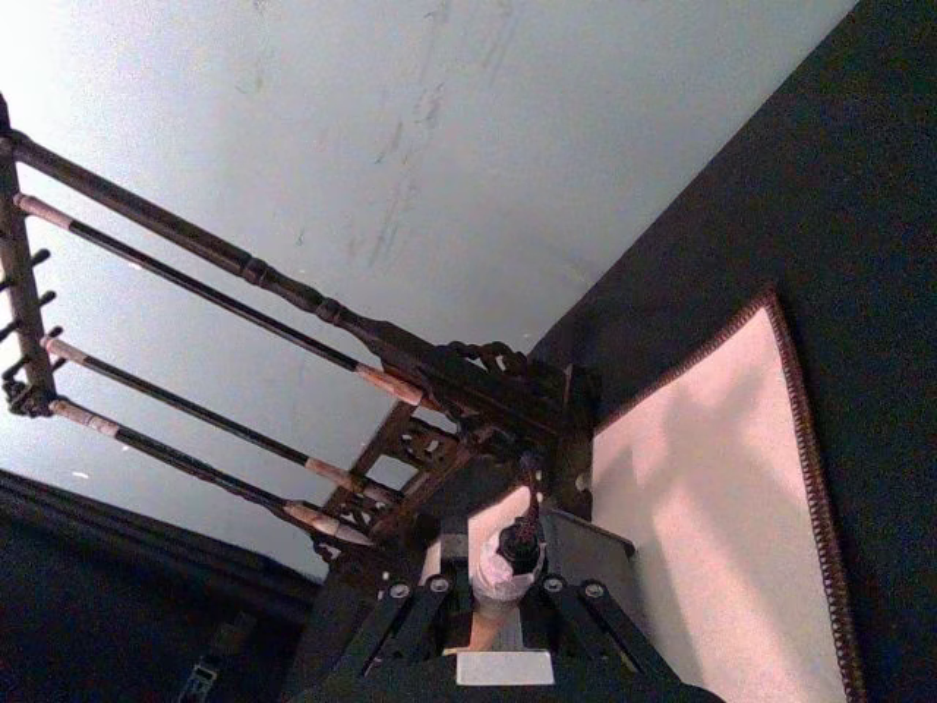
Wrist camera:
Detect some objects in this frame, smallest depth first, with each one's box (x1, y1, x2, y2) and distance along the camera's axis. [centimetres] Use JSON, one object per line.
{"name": "white mat", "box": [593, 296, 862, 702], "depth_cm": 22.1}
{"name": "dark wooden brush rack", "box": [0, 98, 597, 574], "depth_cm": 30.0}

